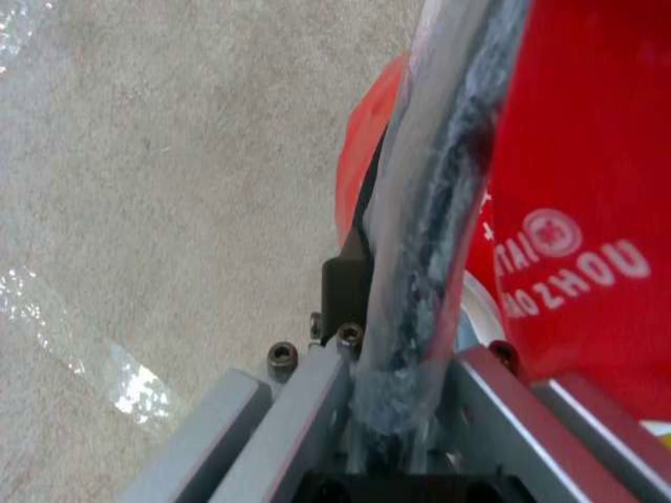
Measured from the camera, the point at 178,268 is 0.411 meters away.
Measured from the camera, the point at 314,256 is 0.439 meters away.
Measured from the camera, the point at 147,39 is 0.424 meters away.
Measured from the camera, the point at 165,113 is 0.421 meters away.
